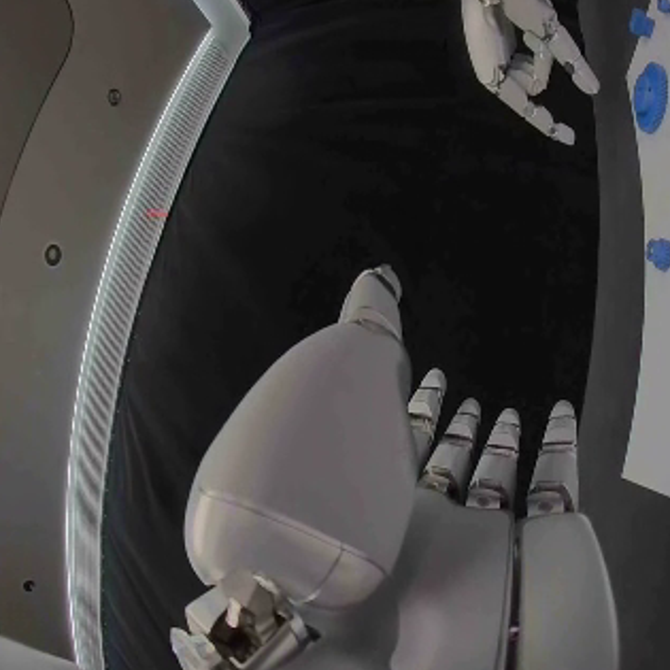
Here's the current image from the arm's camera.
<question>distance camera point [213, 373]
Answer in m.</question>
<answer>roughly 0.860 metres</answer>
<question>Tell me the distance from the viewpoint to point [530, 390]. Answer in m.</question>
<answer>roughly 0.479 metres</answer>
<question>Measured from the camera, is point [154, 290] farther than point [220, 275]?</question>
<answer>yes</answer>
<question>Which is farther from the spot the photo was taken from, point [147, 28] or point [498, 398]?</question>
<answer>point [147, 28]</answer>
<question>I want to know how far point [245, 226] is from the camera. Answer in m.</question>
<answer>roughly 0.894 metres</answer>
